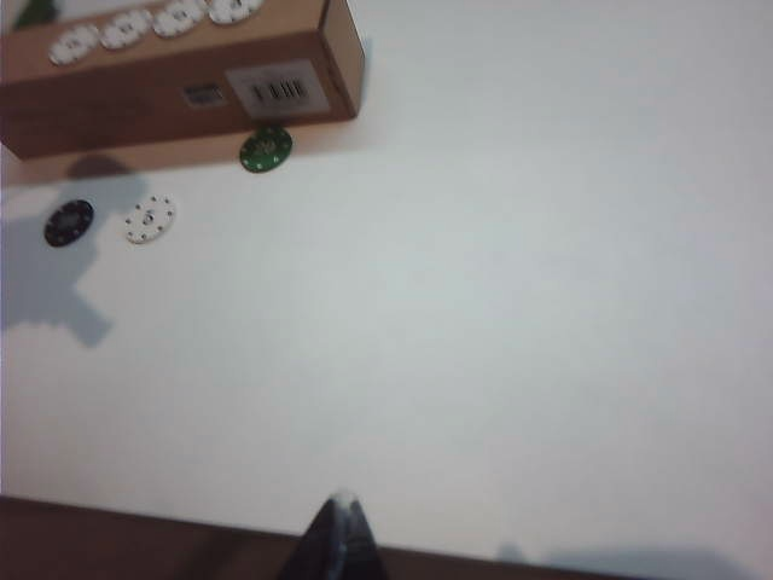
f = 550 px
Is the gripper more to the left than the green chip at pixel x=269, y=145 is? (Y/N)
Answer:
N.
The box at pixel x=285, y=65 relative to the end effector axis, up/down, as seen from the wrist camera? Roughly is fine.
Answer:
Up 0.02 metres.
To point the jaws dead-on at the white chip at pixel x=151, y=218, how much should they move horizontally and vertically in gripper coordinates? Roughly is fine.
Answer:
Left 0.16 metres / down 0.07 metres.
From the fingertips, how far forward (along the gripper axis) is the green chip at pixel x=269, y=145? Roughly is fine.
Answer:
0.31 metres.
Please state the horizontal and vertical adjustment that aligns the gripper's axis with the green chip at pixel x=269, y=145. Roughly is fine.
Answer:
Left 0.08 metres / down 0.03 metres.
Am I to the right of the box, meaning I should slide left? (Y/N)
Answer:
Y.
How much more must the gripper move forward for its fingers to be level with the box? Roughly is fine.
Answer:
0.30 metres.
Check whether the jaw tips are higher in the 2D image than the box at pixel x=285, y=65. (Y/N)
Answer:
N.
